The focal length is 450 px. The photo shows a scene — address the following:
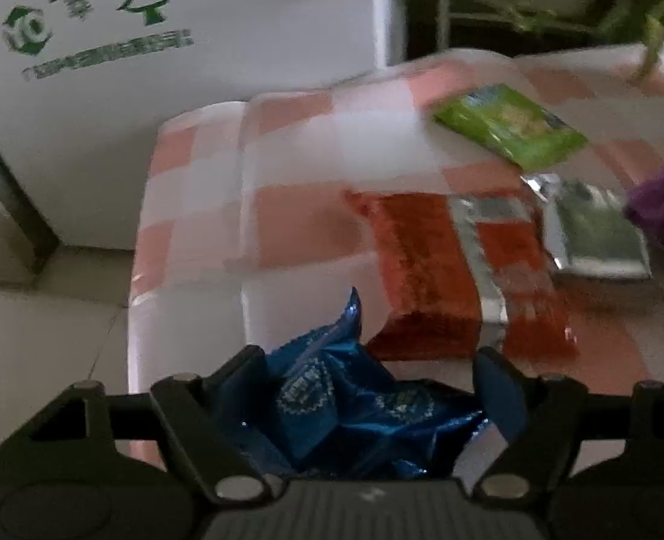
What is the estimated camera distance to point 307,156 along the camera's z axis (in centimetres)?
26.5

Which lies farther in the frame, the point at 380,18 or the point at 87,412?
the point at 380,18

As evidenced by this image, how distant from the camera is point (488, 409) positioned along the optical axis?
117 mm

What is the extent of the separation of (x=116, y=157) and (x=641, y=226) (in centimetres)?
45.7

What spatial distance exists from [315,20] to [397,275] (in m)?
0.219

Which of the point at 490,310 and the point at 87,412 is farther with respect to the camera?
the point at 490,310

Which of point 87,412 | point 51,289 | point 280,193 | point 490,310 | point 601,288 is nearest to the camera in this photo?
point 87,412

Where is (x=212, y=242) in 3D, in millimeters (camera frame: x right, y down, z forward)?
(-64, -15, 239)

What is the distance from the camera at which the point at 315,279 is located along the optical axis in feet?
0.711

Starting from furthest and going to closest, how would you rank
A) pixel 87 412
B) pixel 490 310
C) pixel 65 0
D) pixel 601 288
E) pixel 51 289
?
1. pixel 51 289
2. pixel 65 0
3. pixel 601 288
4. pixel 490 310
5. pixel 87 412

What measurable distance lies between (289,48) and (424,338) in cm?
24.9

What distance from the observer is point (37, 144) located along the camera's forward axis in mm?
429

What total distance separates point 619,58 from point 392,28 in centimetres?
21.4

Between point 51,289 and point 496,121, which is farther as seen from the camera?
point 51,289

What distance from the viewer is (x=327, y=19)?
28.9 centimetres

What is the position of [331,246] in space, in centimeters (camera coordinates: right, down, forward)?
(0.0, -1.1, 22.7)

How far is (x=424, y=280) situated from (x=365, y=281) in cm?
4.9

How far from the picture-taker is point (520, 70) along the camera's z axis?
318 mm

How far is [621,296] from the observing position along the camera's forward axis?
0.184 metres

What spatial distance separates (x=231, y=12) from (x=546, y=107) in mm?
242

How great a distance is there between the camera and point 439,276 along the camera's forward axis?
170mm

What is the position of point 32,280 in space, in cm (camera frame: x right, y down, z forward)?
(-45.6, 2.1, 57.9)

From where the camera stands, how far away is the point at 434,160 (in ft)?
0.853
